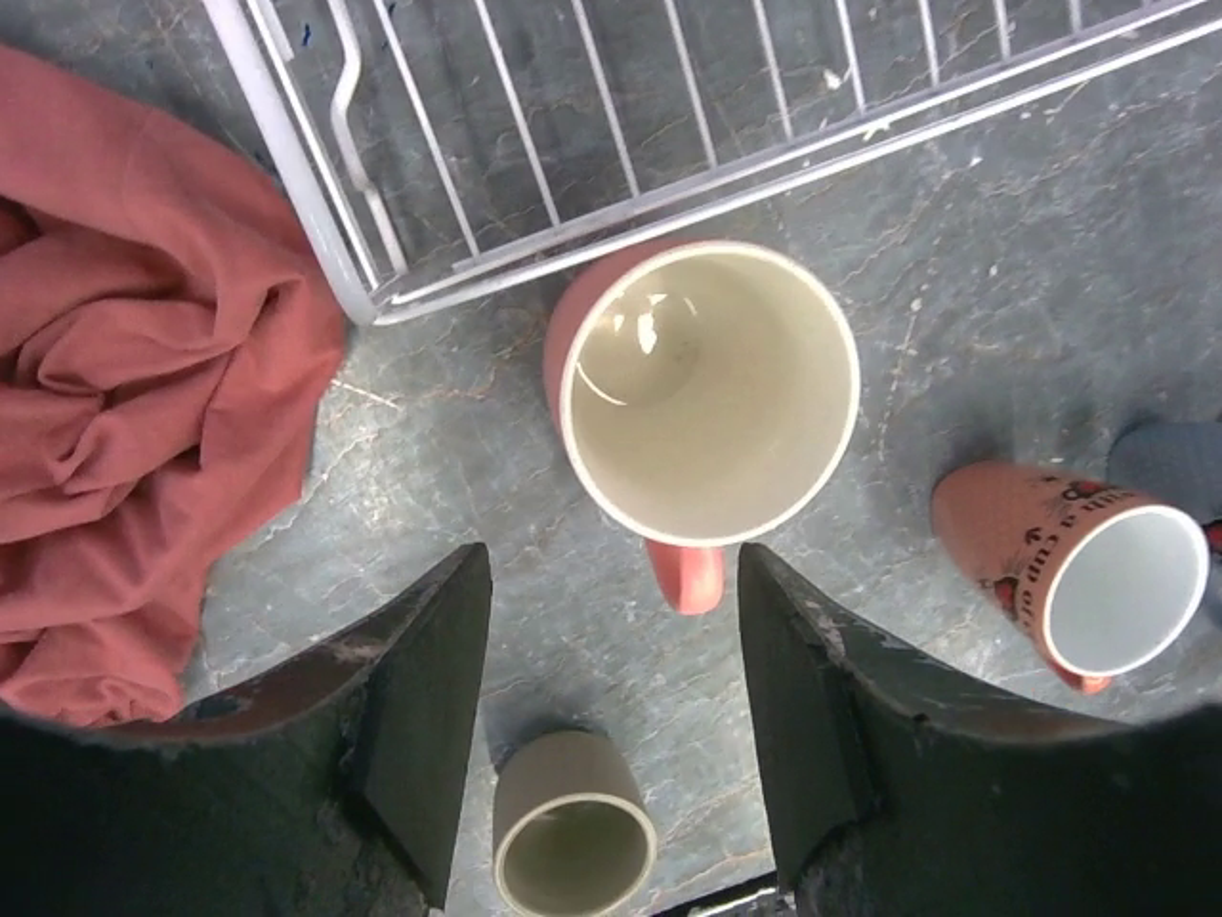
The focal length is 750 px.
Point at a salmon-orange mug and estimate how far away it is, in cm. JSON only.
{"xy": [707, 392], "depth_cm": 27.3}
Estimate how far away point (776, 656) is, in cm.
11.0
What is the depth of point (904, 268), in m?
0.30
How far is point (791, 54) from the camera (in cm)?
26.9
